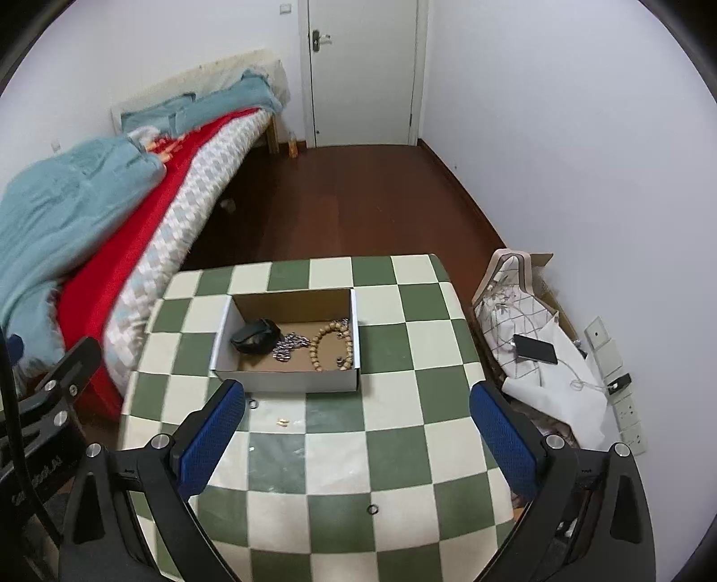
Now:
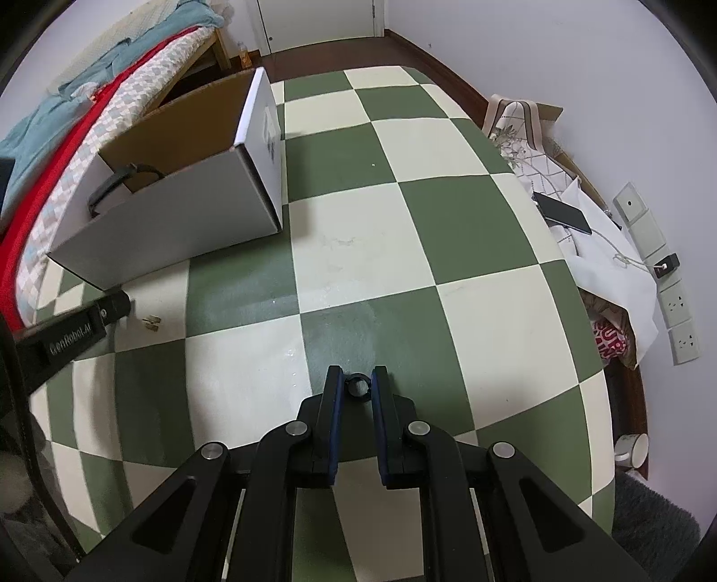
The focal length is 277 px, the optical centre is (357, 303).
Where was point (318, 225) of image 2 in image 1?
[375, 391]
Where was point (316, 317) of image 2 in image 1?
[373, 433]
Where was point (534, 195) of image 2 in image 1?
[514, 337]
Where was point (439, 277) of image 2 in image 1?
[426, 421]
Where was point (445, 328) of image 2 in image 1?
[425, 443]
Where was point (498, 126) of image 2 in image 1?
[496, 278]
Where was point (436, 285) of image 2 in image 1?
[424, 425]
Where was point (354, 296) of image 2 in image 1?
[388, 426]
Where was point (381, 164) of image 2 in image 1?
[408, 357]
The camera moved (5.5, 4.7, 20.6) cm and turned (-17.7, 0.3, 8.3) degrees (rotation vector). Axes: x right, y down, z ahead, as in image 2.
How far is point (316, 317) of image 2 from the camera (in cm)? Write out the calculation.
In image 1: (373, 433)
Lens distortion: too large to triangulate
Depth by eye ~ 14.7 cm
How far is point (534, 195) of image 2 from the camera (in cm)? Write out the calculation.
In image 1: (514, 337)
Lens distortion: too large to triangulate
Depth by eye ~ 45.8 cm
